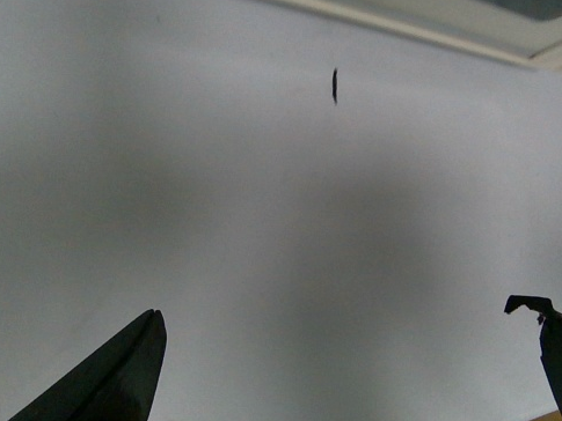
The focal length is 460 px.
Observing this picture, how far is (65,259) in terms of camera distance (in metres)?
0.20

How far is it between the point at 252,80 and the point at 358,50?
8.5cm

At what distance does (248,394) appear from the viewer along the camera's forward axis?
0.718ft

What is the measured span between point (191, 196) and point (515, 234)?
0.25 meters

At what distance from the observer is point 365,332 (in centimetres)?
25.9

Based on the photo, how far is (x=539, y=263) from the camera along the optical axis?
346 mm

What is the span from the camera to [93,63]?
0.709 ft

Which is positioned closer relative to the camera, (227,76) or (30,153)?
(30,153)

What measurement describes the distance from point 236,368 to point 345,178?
4.88 inches

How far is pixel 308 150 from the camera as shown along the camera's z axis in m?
0.27

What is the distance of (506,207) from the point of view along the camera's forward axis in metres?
0.34

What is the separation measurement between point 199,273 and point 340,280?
8.1 cm

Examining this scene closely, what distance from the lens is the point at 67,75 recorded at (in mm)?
211

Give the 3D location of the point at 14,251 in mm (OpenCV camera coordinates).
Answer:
(-106, 16, 187)

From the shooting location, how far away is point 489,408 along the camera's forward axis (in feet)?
0.95

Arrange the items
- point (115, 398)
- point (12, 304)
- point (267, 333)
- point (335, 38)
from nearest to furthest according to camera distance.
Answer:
1. point (115, 398)
2. point (12, 304)
3. point (267, 333)
4. point (335, 38)

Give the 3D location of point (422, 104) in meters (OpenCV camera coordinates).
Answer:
(0.099, -0.074, 0.319)

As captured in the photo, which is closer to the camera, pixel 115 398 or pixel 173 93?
pixel 115 398

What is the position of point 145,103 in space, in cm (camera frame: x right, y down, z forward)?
(-6.4, -5.1, 22.3)

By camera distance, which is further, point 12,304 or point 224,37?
point 224,37

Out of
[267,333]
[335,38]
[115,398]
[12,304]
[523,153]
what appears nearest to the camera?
[115,398]

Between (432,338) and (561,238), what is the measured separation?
0.17m

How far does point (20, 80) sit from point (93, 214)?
65 millimetres
